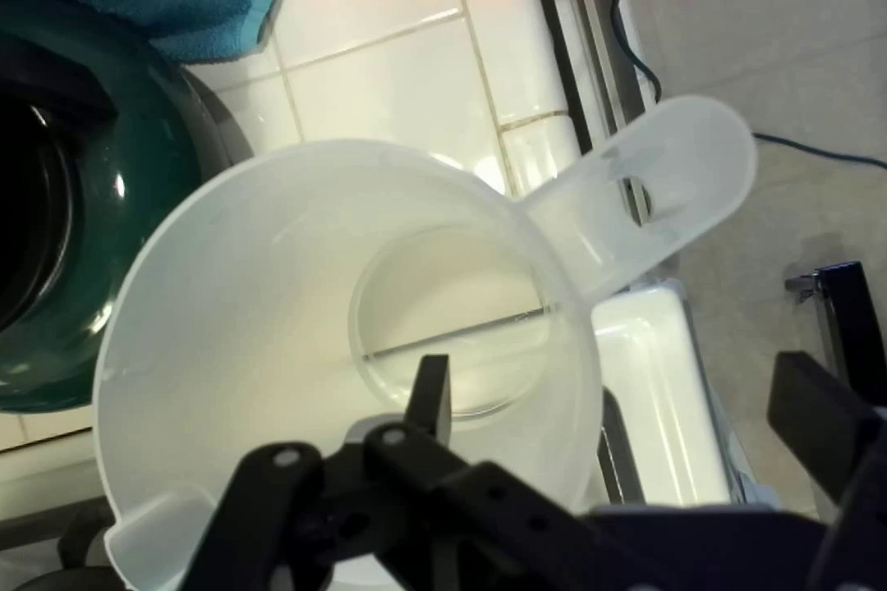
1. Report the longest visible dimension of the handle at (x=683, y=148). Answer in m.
0.05 meters
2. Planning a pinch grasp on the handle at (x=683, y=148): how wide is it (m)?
0.03 meters
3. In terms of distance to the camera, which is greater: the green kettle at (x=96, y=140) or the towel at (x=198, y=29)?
The towel
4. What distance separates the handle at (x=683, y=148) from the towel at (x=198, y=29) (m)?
0.31 meters
